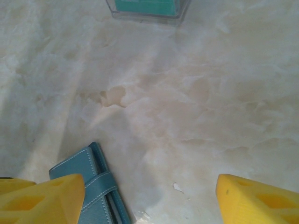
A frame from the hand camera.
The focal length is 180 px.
Q1. How much farther away does pixel (13, 47) sit than pixel (125, 167)?
a: 156 mm
b: 237 mm
A1. a: 156 mm

Q2. How much farther away does pixel (267, 77) sit than pixel (72, 201)?
a: 48 mm
b: 80 mm
A2. b: 80 mm

Q3. How much farther away does pixel (202, 162) sit than pixel (24, 207)?
a: 68 mm
b: 46 mm
c: 101 mm
d: 149 mm
A3. c: 101 mm

Q4. What's the z-distance of pixel (151, 172) from the camera?
a: 930 mm
b: 548 mm
c: 323 mm
d: 190 mm
A4. d: 190 mm

Q5. From pixel (267, 77), how far is pixel (202, 162)?
a: 67 mm
b: 95 mm
A5. b: 95 mm

